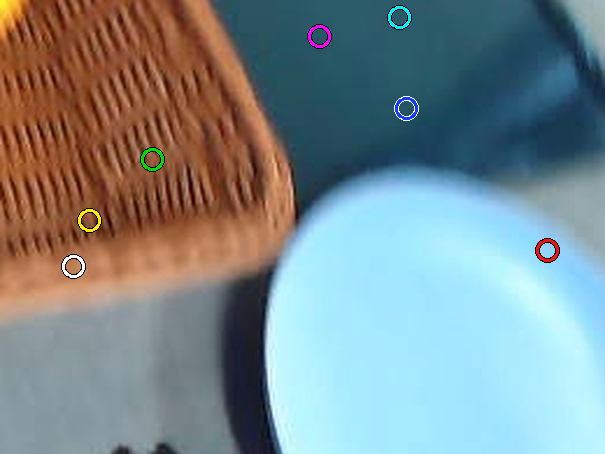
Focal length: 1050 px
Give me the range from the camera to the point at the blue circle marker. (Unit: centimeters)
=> about 49.8 centimeters
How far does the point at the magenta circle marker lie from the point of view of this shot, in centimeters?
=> about 49.2 centimeters
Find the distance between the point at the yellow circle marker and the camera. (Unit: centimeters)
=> about 36.2 centimeters
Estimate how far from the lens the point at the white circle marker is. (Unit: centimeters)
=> about 28.4 centimeters
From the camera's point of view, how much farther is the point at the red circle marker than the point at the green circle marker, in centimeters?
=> about 11.3 centimeters
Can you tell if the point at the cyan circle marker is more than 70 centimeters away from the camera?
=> nope
